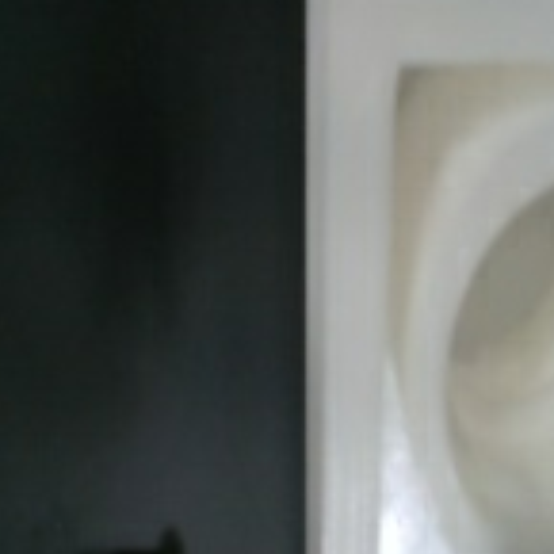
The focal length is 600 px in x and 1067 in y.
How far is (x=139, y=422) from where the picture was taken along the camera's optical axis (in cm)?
10.2

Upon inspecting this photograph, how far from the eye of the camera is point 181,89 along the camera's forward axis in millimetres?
89

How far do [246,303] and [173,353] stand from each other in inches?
0.51

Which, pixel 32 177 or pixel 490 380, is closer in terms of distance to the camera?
pixel 32 177

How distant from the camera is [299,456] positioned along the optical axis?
0.343ft

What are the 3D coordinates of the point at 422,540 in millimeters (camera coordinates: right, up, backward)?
(26, -27, -108)

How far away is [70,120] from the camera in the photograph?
0.294ft

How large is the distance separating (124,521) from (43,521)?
1.4cm

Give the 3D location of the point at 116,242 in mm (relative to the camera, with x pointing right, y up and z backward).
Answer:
(-25, 3, -94)

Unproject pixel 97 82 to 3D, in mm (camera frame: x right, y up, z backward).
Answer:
(-26, 16, -88)

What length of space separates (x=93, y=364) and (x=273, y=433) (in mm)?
31

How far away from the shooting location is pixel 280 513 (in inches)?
4.21

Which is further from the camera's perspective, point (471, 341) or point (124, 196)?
point (471, 341)

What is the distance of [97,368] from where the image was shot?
100mm

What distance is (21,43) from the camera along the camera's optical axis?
0.087 m

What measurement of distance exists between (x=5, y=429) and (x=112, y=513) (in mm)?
19

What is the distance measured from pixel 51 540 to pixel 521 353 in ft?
0.290

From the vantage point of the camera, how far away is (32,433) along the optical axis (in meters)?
0.102

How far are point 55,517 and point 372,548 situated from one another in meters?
0.056

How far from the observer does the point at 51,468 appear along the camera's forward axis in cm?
10.4
